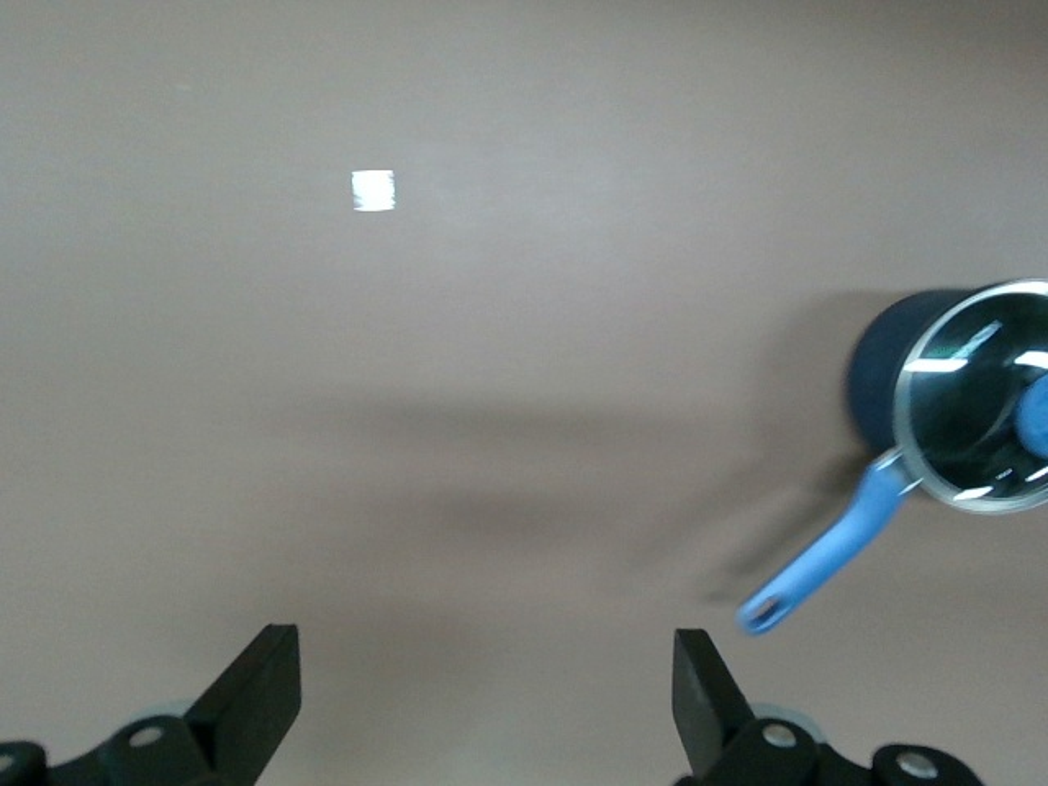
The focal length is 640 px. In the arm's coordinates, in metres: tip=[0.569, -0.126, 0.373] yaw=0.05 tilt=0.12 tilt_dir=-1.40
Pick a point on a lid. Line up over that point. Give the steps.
Lid: pixel (970, 402)
Going straight down, the gripper lands at: (509, 381)
Error right in the image: about 0.332 m
Error up in the image: about -0.007 m
Image right, in the arm's axes = (cos(yaw), sin(yaw)) = (cos(0.05), sin(0.05)) = (0.999, 0.050)
Image up, in the arm's axes = (-sin(yaw), cos(yaw)) = (-0.050, 0.999)
Move = error right * image right + error up * image up = 0.332 * (0.999, 0.050) + (-0.007) * (-0.050, 0.999) = (0.332, 0.010) m
New position = tip + move = (0.569, -0.126) + (0.332, 0.010) = (0.901, -0.116) m
Length of the move = sqrt(0.332^2 + 0.010^2) = 0.332 m
Lined up already (within 0.02 m)? 0.332 >= 0.02, so no
